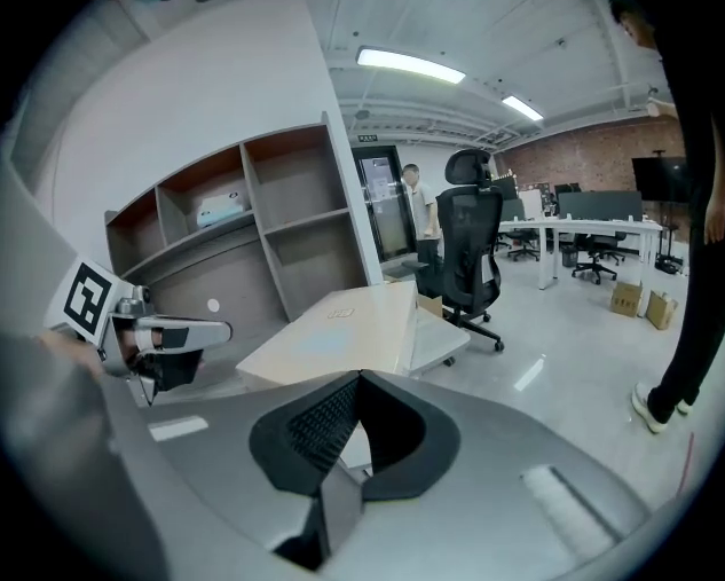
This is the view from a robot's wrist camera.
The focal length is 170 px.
Between the folder at x=336, y=330 and the spot at pixel x=479, y=361, the one lying at greater depth is the spot at pixel x=479, y=361.
The depth of the spot at pixel x=522, y=319 is 116.1 cm.
In terms of distance to the camera, between the black office chair at x=467, y=249 and the spot at pixel x=372, y=142 the larger belongs to the spot at pixel x=372, y=142.
